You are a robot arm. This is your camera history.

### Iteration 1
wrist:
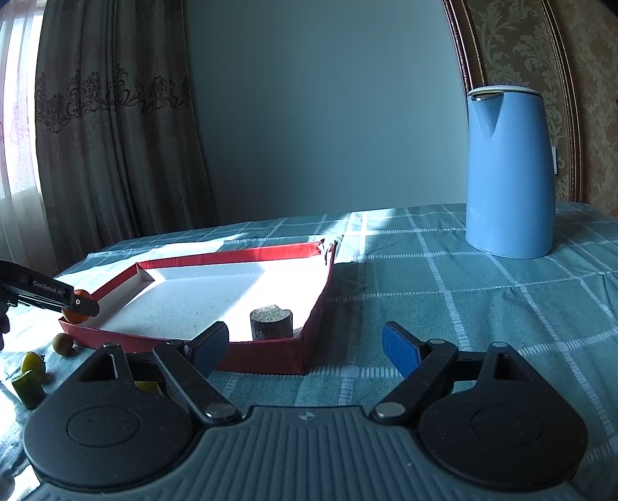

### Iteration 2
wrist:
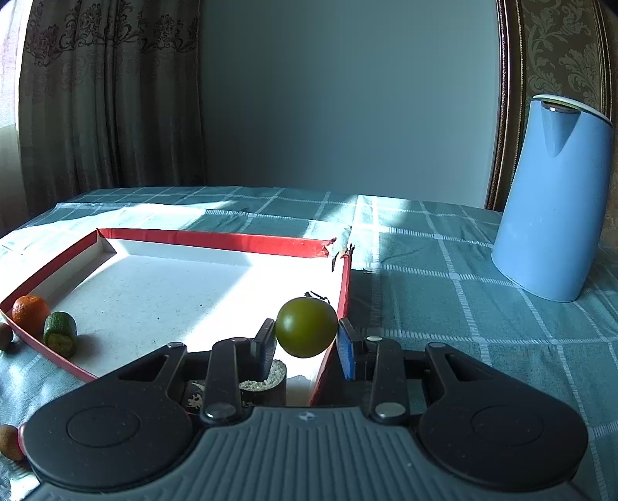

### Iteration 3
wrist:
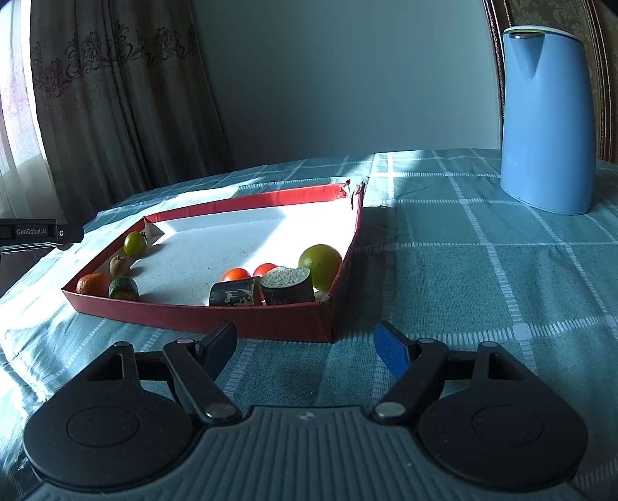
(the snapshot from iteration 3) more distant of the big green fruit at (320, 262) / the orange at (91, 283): The orange
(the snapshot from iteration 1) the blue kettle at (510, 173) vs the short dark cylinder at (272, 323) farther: The blue kettle
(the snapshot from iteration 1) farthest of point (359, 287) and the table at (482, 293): Point (359, 287)
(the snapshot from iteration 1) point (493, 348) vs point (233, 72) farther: Point (233, 72)
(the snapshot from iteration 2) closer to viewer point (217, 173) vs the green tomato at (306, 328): The green tomato at (306, 328)
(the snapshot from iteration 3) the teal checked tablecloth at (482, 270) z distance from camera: 20 cm
